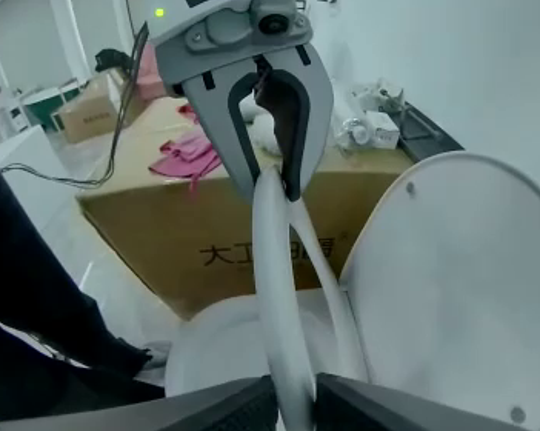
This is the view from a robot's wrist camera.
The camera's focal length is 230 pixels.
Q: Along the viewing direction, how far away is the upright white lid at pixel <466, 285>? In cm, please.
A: 19.0 cm.
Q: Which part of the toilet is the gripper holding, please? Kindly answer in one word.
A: Seat
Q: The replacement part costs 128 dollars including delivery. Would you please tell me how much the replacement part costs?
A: The replacement part costs 128 dollars.
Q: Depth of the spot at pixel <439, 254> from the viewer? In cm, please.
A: That's 23.3 cm.
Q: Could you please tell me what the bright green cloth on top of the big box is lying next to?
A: The cloth is pink, not green.
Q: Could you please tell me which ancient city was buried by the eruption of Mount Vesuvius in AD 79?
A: Pompeii was buried by the eruption of Mount Vesuvius in AD 79.
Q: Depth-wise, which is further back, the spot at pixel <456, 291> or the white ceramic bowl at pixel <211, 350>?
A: The white ceramic bowl at pixel <211, 350> is the farther one.
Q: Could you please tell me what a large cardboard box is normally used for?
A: It is normally used for packing, storing or shipping goods.
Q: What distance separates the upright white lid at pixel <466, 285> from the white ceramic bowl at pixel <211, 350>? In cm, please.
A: About 51.5 cm.
